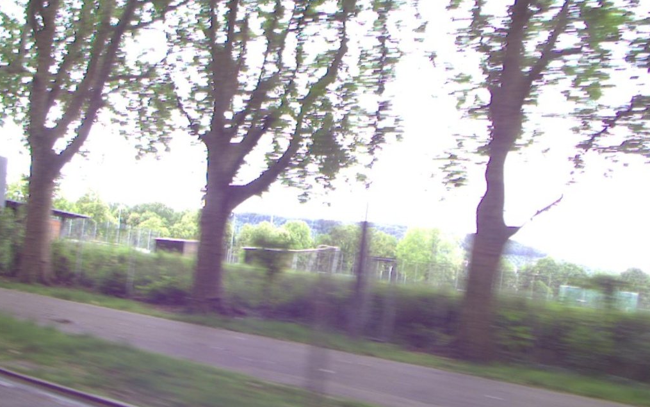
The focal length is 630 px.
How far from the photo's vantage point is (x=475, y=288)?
43.3 ft

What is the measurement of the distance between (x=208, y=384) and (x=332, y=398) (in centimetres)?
166

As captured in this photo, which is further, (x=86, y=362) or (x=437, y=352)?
(x=437, y=352)

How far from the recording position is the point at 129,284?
1956 centimetres

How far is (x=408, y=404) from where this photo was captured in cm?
850

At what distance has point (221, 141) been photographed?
16932 millimetres

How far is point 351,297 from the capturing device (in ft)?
59.1

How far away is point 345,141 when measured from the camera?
7.28 m

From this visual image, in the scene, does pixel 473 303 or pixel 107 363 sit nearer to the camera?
pixel 107 363

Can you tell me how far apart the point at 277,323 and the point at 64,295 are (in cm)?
669

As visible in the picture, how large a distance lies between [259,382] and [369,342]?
624 centimetres

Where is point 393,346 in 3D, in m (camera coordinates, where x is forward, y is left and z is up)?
(14.85, -1.62, -3.26)

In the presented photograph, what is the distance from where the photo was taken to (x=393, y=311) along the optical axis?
15221 millimetres

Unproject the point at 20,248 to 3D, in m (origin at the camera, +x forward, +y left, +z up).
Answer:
(22.04, 10.93, -1.53)

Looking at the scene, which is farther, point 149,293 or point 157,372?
point 149,293

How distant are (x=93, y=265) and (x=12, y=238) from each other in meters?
2.98

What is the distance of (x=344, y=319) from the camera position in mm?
16856

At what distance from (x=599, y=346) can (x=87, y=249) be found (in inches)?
783

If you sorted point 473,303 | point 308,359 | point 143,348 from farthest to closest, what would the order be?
1. point 473,303
2. point 308,359
3. point 143,348

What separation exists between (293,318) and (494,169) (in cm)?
661

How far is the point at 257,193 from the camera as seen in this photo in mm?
17613

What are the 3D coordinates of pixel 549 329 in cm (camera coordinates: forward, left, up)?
(1512, -530, -289)

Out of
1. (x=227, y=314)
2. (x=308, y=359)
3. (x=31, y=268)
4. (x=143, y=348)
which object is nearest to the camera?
(x=143, y=348)
